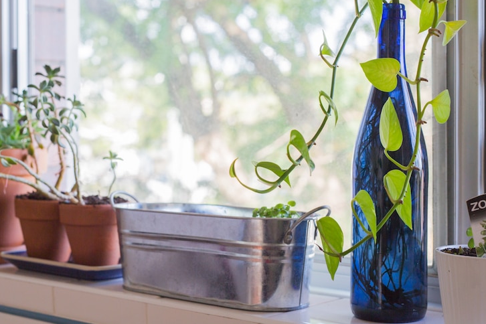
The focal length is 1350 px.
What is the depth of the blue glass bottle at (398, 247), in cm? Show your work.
Edges: (392, 2), (388, 322)
True size ~ 36.7 cm
Size in pixels = sqrt((392 - 388)**2 + (322 - 2)**2) = 320 px
Distance from the camera = focal length * true size / size in pixels = 1350 * 36.7 / 320 = 154.8 cm
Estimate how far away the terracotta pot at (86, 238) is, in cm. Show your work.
Edges: (91, 204), (91, 266)
True size ~ 8.2 cm
Size in pixels = 266 - 204 = 62 px
Distance from the camera = focal length * true size / size in pixels = 1350 * 8.2 / 62 = 178.5 cm
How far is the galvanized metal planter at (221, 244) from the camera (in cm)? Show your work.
Edges: (110, 200), (330, 214)
True size ~ 26.4 cm
Size in pixels = sqrt((330 - 110)**2 + (214 - 200)**2) = 220 px
Distance from the camera = focal length * true size / size in pixels = 1350 * 26.4 / 220 = 162.0 cm
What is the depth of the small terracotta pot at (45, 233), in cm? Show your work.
Edges: (16, 197), (67, 261)
True size ~ 11.2 cm
Size in pixels = sqrt((67 - 16)**2 + (261 - 197)**2) = 82 px
Distance from the camera = focal length * true size / size in pixels = 1350 * 11.2 / 82 = 184.4 cm
